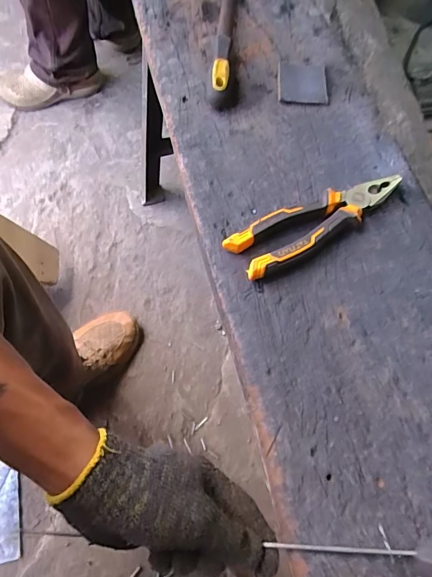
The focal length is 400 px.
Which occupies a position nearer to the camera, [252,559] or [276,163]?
[252,559]

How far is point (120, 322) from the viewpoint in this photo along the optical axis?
756 mm

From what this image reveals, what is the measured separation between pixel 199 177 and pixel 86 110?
74.0 cm

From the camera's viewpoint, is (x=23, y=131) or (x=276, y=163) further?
(x=23, y=131)

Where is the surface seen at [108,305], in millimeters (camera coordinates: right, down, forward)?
(-221, 36, 827)

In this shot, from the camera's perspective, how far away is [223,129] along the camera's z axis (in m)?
0.468

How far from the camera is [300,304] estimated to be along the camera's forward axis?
38.2 cm

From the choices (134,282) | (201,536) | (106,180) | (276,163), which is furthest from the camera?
(106,180)

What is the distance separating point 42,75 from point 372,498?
3.565ft

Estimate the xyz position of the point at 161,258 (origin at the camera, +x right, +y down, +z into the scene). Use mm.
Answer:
(-116, -63, 862)

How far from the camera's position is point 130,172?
0.942 metres

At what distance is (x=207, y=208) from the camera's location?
0.423 m

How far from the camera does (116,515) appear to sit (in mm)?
258

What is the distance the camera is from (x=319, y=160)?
0.449 m

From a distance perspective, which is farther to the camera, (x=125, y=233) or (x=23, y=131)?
(x=23, y=131)

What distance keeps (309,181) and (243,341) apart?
0.643 ft

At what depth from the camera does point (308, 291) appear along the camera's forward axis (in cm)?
38.8

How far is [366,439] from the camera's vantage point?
1.098ft

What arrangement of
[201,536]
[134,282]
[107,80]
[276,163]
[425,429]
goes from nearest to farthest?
[201,536] → [425,429] → [276,163] → [134,282] → [107,80]

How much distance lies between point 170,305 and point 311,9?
545 mm

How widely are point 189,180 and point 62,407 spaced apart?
0.880ft

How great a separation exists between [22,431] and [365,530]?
262mm

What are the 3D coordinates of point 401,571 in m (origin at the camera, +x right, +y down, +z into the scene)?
(0.138, 0.210, 0.299)
